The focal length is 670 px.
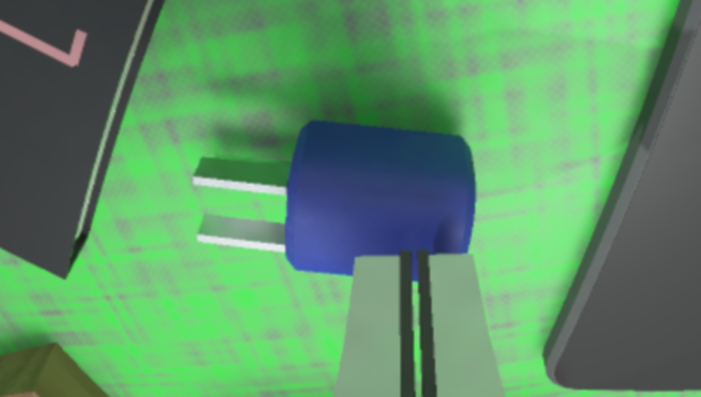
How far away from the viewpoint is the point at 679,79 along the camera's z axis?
0.356 ft

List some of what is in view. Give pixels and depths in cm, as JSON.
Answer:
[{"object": "plug", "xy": [352, 196], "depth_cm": 10.8}]

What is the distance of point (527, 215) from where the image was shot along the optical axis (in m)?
0.139

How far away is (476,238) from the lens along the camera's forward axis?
0.143 meters

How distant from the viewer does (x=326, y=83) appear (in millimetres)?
123

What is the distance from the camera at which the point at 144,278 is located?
0.518 feet

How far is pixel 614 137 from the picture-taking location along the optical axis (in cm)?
12.6

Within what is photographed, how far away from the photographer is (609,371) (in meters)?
0.156

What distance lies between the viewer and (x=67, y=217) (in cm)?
12.8
